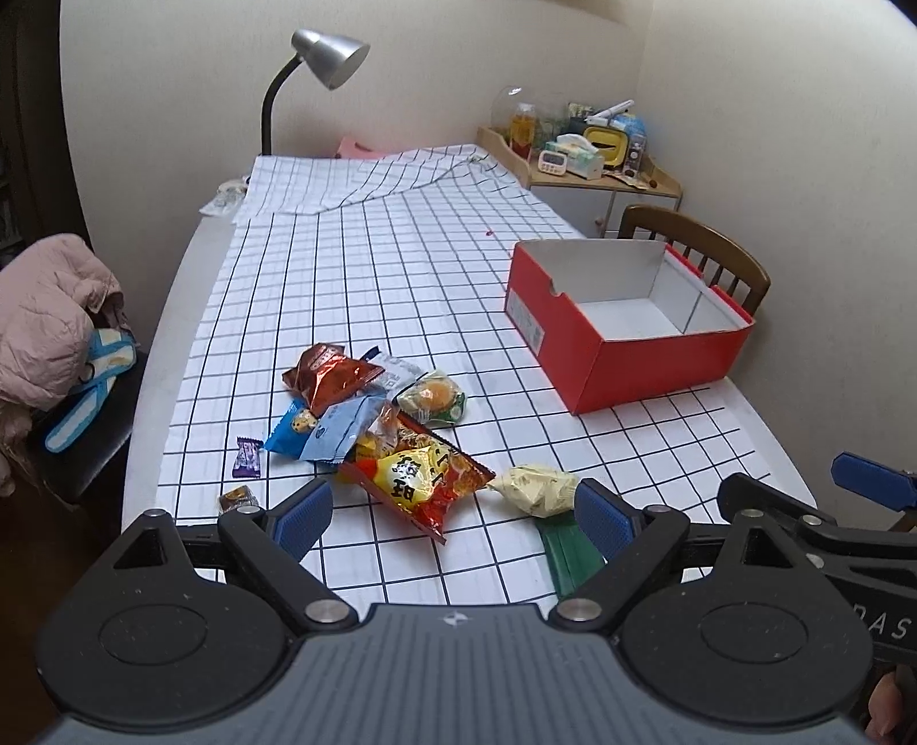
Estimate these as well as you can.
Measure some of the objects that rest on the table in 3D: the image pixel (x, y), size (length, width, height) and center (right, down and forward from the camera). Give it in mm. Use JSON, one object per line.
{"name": "red and yellow snack bag", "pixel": [426, 474], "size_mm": [92, 78, 63], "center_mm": [-32, 91, 353]}
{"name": "pale yellow snack packet", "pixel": [542, 491], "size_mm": [71, 40, 51], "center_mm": [64, 104, 363]}

